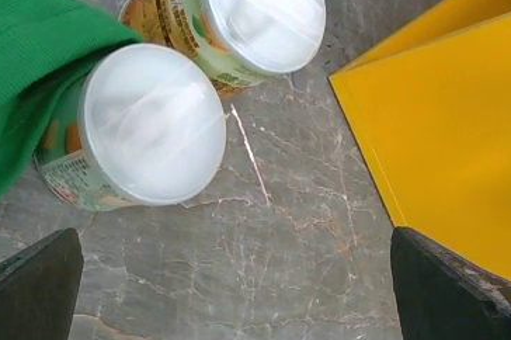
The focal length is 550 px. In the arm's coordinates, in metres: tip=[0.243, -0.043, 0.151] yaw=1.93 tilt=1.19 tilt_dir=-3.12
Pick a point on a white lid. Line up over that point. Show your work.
White lid: pixel (150, 115)
Going straight down, the gripper lands at: (41, 258)
Offset right in the image ~ 0.016 m
Offset up in the image ~ 0.055 m
Image right, in the arm's axes = (cos(yaw), sin(yaw)) = (cos(1.93), sin(1.93)) = (-0.352, 0.936)
Image up, in the arm's axes = (-sin(yaw), cos(yaw)) = (-0.936, -0.352)
Move = offset right * image right + offset up * image up = 0.016 * (-0.352, 0.936) + 0.055 * (-0.936, -0.352) = (-0.057, -0.004) m
New position = tip + move = (0.243, -0.043) + (-0.057, -0.004) = (0.186, -0.047) m
Length of the move = sqrt((-0.057)**2 + (-0.004)**2) = 0.057 m
Lined up to begin with (within 0.02 m)? 0.057 >= 0.02, so no
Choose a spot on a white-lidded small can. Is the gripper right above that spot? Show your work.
White-lidded small can: pixel (240, 6)
Going straight down, the gripper lands at: (41, 258)
Offset right in the image ~ 0.050 m
Offset up in the image ~ 0.108 m
Image right, in the arm's axes = (cos(yaw), sin(yaw)) = (cos(1.93), sin(1.93)) = (-0.352, 0.936)
Image up, in the arm's axes = (-sin(yaw), cos(yaw)) = (-0.936, -0.352)
Move = offset right * image right + offset up * image up = 0.050 * (-0.352, 0.936) + 0.108 * (-0.936, -0.352) = (-0.119, 0.009) m
New position = tip + move = (0.243, -0.043) + (-0.119, 0.009) = (0.124, -0.034) m
Length of the move = sqrt((-0.119)**2 + 0.009**2) = 0.119 m
Lined up (within 0.02 m)? 0.119 >= 0.02, so no
